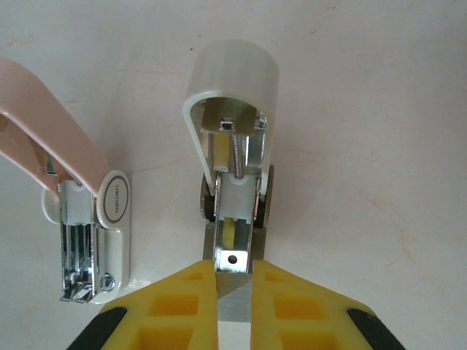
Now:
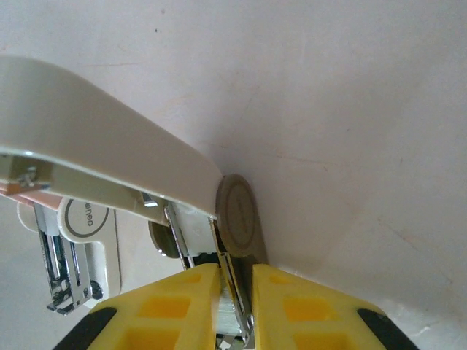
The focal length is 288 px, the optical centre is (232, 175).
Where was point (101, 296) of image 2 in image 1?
[111, 289]
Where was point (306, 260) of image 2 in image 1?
[309, 228]
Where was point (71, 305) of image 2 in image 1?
[88, 294]
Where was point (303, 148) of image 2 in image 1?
[308, 144]
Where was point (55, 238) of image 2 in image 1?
[73, 227]
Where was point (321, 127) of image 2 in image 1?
[321, 129]
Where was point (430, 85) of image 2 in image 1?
[387, 105]
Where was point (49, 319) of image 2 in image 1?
[19, 334]
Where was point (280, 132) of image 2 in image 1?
[292, 132]
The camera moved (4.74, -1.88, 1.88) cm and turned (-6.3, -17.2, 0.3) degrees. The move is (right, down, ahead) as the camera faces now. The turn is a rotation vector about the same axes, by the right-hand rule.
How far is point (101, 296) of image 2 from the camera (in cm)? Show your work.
In image 1: (111, 289)
Lens distortion: small
With the camera's turn undone = (111, 289) rotated by (6.3, 17.2, -0.3) degrees = (207, 247)
Disparity in x = 207 - 101 = 106 px
Pixels from centre = 207 - 232 = -25 px
Depth = (focal length * move right - pixels from centre * move ahead) / disparity = (288 * 4.74 - (-25) * 1.88) / 106 = (1365.12 - (-47)) / 106 = 1412.12 / 106 = 13.3 cm
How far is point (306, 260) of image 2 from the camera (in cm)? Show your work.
In image 1: (309, 228)
Lens distortion: small
With the camera's turn undone = (309, 228) rotated by (6.3, 17.2, -0.3) degrees = (411, 200)
Disparity in x = 411 - 306 = 105 px
Pixels from centre = 411 - 232 = 179 px
Depth = (focal length * move right - pixels from centre * move ahead) / disparity = (288 * 4.74 - 179 * 1.88) / 105 = (1365.12 - 336.52) / 105 = 1028.6 / 105 = 9.8 cm
